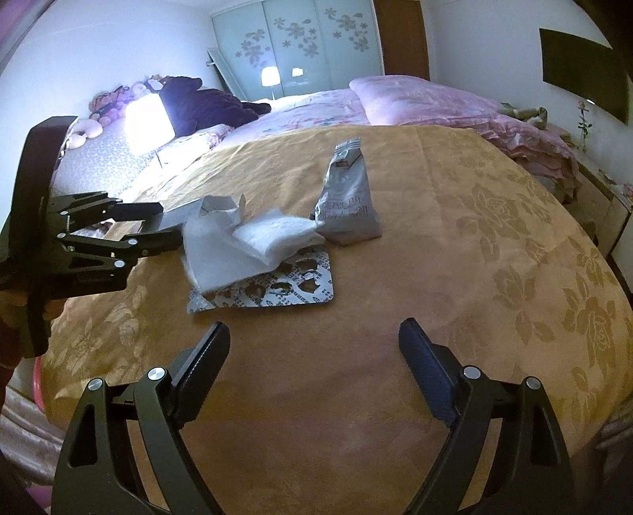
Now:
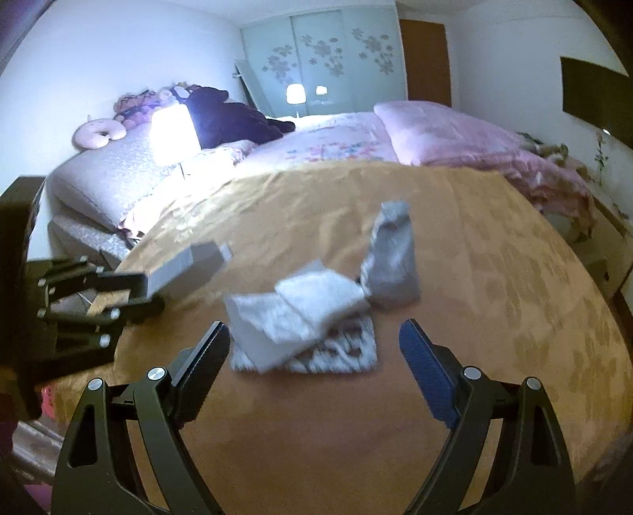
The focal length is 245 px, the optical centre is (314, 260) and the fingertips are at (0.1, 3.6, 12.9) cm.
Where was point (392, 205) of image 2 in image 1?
[345, 144]
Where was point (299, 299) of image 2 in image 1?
[251, 236]
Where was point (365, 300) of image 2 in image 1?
[318, 232]
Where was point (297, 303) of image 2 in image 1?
[249, 239]
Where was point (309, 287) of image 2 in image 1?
[263, 227]
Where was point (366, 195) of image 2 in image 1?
[330, 152]
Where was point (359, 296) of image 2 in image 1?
[310, 229]
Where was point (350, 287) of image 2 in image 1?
[303, 223]
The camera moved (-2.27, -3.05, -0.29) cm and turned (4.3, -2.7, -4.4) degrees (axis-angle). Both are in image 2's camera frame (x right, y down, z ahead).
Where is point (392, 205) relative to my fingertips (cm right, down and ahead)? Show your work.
Same point in image 1: (345, 144)
Lens distortion: too large to triangulate
Estimated depth ≈ 17.7 cm
Right of the camera ≈ 5.9 cm
Down from the camera ≈ -4.2 cm
Offset = (right, down, depth) - fingertips = (5.9, -4.2, 17.7) - (0.1, 3.6, 12.9) = (5.8, -7.8, 4.8) cm
Between the fingers? no
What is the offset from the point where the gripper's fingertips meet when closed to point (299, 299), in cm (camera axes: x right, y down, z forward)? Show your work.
Same point in image 1: (251, 236)
Lens distortion: small
Without the rotation = (251, 236) rotated by (-4.3, 2.7, 4.4) degrees = (265, 250)
Parallax in y = 250 - 299 = -49 px
Pixels from centre = 250 - 260 = -10 px
Depth = (focal length × move down - pixels from centre × move ahead) / parallax = (245 × (-3.05) - (-10) × (-0.29)) / (-49) = (-747.25 - 2.9) / (-49) = -750.15 / (-49) = 15.3 cm
Right of the camera = (x - centre x) × depth / focal length = (299 - 314) × 15.3 / 245 = -0.9 cm
Down from the camera = (y - centre y) × depth / focal length = (299 - 260) × 15.3 / 245 = 2.4 cm
Offset = (right, down, depth) - fingertips = (-0.9, 2.4, 15.3) - (0.1, 3.6, 12.9) = (-1.0, -1.2, 2.4) cm
Between the fingers? no
